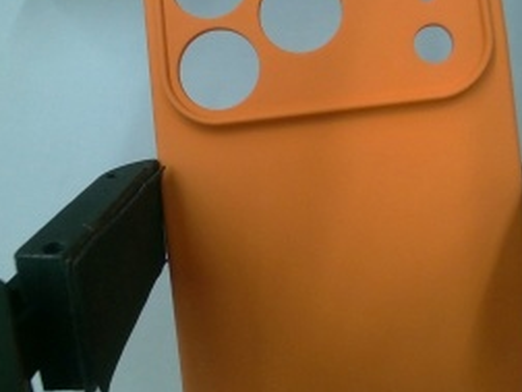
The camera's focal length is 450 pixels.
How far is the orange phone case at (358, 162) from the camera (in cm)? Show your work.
Physical size ≈ 6.7 cm
Opposite edges: (163, 183), (515, 146)
Apparent size = sqrt((515 - 163)^2 + (183 - 146)^2) = 354 px
Depth = focal length * physical size / apparent size = 450 * 6.7 / 354 = 8.5 cm
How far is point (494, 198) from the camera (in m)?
0.08
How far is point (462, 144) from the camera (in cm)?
8.3
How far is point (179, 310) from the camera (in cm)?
8.8
